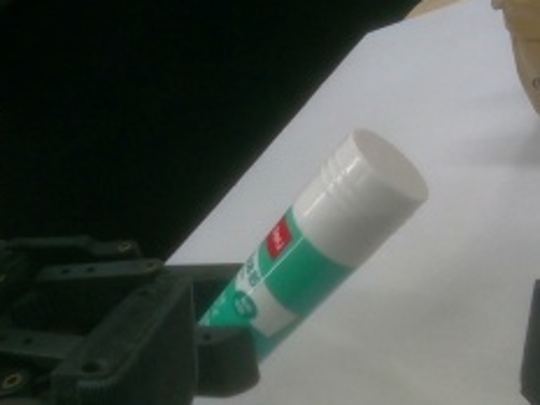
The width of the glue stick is 1.0 inches.
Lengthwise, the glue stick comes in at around 2.5 inches.
